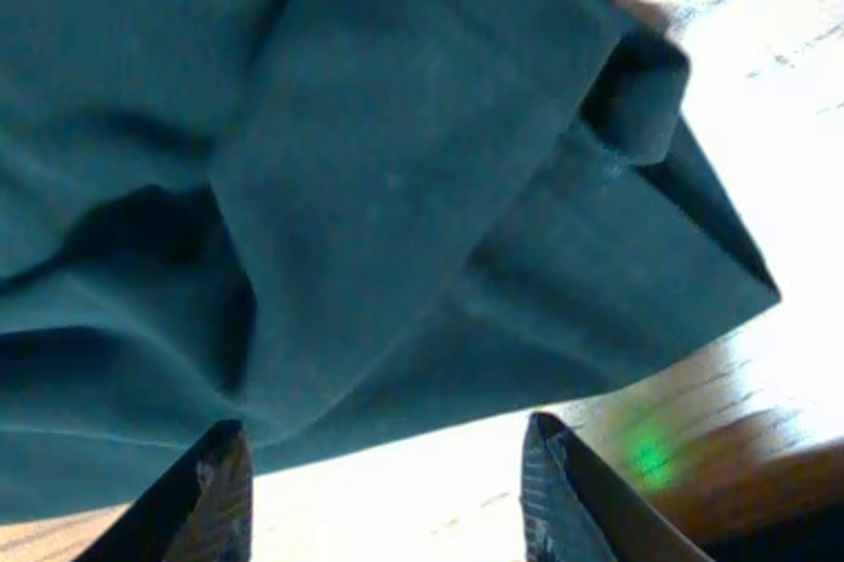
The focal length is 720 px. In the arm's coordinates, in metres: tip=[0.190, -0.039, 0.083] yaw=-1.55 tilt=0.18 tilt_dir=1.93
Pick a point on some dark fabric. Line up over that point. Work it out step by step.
Dark fabric: pixel (178, 98)
Spot straight below the gripper: (447, 179)
Gap right in the image ≈ -0.070 m
Gap up in the image ≈ 0.013 m
Image right, in the arm's axes = (cos(yaw), sin(yaw)) = (cos(-1.55), sin(-1.55)) = (0.021, -1.000)
Image up, in the arm's axes = (-sin(yaw), cos(yaw)) = (1.000, 0.021)
Move = gap right × image right + gap up × image up = -0.070 × (0.021, -1.000) + 0.013 × (1.000, 0.021) = (0.012, 0.070) m
Goal = tip + move = (0.190, -0.039) + (0.012, 0.070) = (0.202, 0.031) m
Distance to move = √(0.012² + 0.070²) = 0.071 m
Lined up before moving (within 0.02 m)? 0.071 ≥ 0.02, so no
